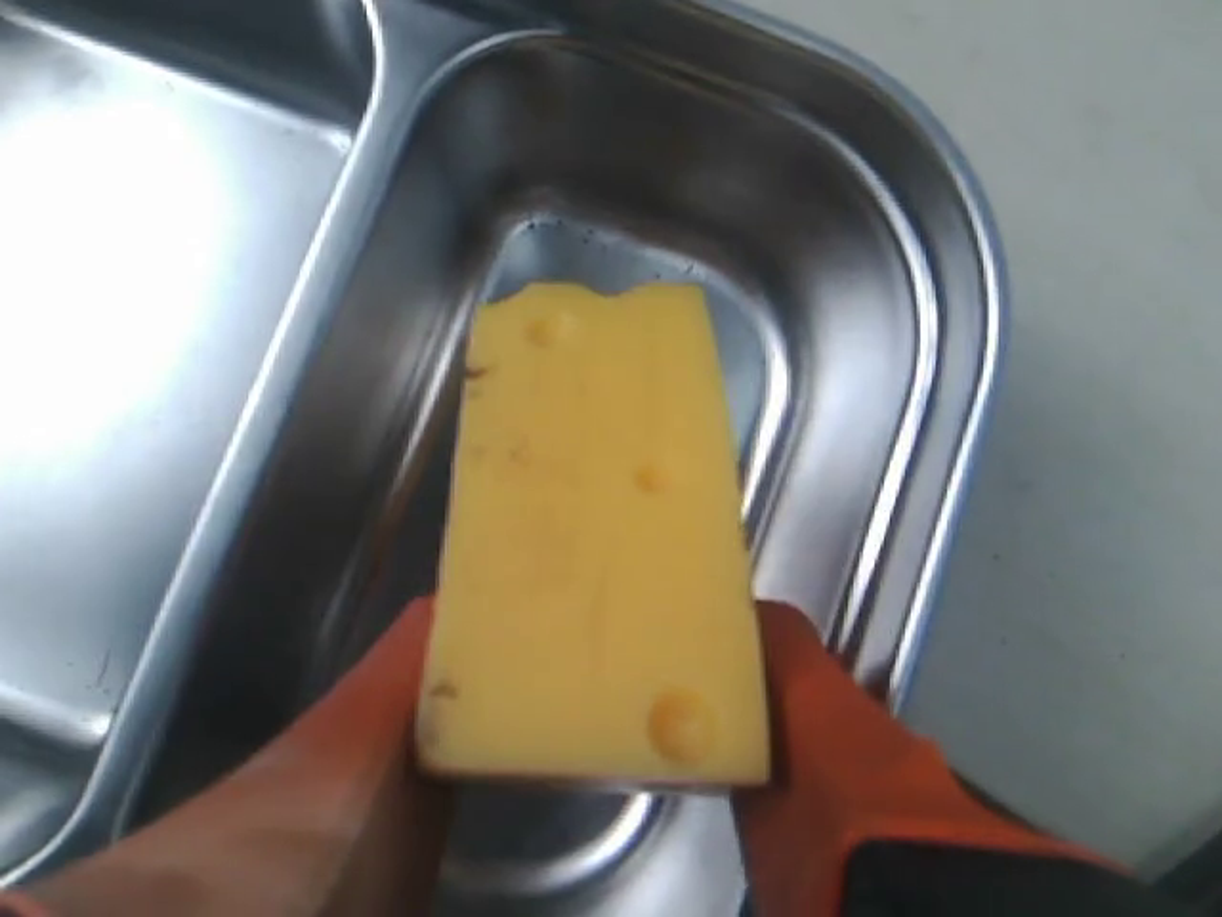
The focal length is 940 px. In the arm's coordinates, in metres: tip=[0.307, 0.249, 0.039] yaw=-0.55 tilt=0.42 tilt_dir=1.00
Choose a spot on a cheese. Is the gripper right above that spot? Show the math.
Cheese: pixel (596, 535)
Going straight down, the gripper lands at: (603, 700)
Error right in the image ≈ -0.001 m
Error up in the image ≈ 0.021 m
Image right, in the arm's axes = (cos(yaw), sin(yaw)) = (cos(-0.55), sin(-0.55)) = (0.853, -0.523)
Image up, in the arm's axes = (-sin(yaw), cos(yaw)) = (0.523, 0.853)
Move = error right · image right + error up · image up = -0.001 · (0.853, -0.523) + 0.021 · (0.523, 0.853) = (0.010, 0.018) m
New position = tip + move = (0.307, 0.249) + (0.010, 0.018) = (0.317, 0.267) m
Distance to move = √(0.010² + 0.018²) = 0.021 m
Lined up (within 0.02 m)? 0.021 ≥ 0.02, so no
